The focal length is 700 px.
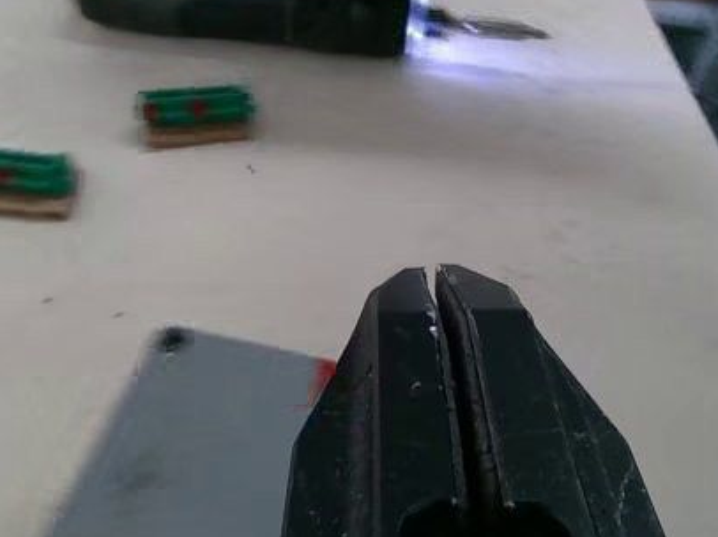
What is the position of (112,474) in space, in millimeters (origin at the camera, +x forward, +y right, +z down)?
(137, -48, 40)

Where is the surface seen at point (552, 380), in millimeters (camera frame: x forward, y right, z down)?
(69, 19, 11)

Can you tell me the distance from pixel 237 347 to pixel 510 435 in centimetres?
10.6

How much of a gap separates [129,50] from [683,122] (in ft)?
0.906

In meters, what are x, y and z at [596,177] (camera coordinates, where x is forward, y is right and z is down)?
(0.304, 0.104, -0.040)

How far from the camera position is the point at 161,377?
0.503ft

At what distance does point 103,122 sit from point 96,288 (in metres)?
0.095

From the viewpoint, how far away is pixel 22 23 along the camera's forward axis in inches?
13.58

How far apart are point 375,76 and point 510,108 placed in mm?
67

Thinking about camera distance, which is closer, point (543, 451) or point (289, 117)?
point (543, 451)

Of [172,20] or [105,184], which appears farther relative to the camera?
[172,20]

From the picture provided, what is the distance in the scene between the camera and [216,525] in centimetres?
13.2

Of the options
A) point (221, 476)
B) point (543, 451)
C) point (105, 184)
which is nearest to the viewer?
point (543, 451)

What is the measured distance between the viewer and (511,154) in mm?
309

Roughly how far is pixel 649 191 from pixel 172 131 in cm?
20.6

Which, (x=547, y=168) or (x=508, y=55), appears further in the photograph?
(x=508, y=55)

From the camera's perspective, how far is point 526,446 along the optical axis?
0.063m

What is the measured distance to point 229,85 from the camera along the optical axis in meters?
0.324

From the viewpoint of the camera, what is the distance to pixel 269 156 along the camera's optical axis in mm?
292

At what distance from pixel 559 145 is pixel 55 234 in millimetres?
216

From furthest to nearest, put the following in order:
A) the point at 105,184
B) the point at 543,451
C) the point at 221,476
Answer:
the point at 105,184, the point at 221,476, the point at 543,451

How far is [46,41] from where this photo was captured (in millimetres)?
337

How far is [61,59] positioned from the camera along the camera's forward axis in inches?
12.89
